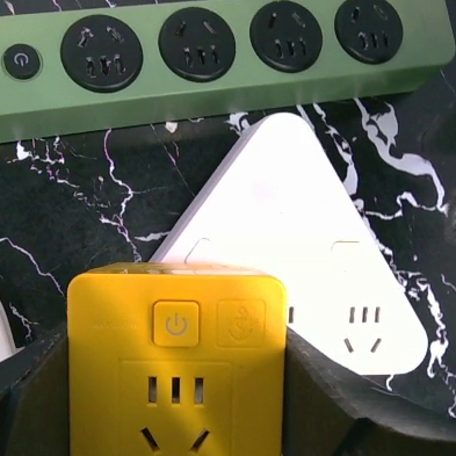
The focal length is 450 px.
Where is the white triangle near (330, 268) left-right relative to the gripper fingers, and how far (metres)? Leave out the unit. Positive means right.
0.065

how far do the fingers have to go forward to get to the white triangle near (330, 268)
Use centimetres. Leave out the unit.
5.0

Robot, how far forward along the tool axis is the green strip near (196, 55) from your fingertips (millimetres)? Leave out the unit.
132

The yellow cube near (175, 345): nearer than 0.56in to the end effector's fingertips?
no

